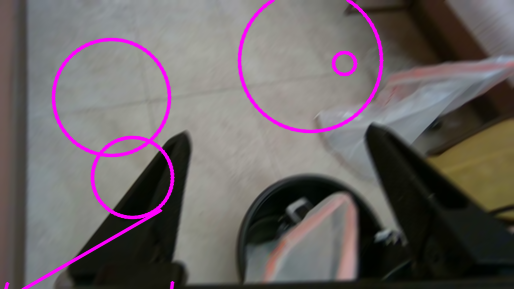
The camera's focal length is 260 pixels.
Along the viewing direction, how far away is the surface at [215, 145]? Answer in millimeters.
754 mm

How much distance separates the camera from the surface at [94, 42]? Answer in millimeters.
839 mm

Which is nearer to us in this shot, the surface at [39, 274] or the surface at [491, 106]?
The surface at [39, 274]

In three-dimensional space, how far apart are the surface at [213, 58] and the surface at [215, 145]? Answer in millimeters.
341 mm

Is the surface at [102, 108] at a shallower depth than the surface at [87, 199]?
Nope

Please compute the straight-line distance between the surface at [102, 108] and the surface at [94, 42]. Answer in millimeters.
261 mm

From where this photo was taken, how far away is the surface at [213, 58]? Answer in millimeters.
903 mm

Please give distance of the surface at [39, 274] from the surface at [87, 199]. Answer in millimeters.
175 mm

